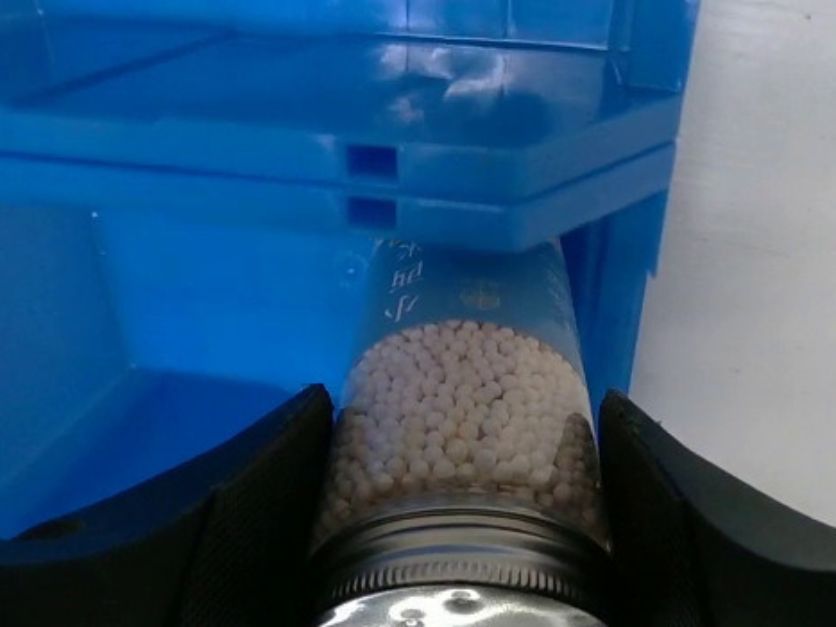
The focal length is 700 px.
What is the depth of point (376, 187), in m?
0.14
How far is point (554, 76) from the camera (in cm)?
19.8
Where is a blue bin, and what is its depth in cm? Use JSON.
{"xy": [199, 88], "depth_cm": 17.0}
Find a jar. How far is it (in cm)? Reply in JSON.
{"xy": [462, 566], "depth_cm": 10.0}
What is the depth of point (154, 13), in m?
0.24
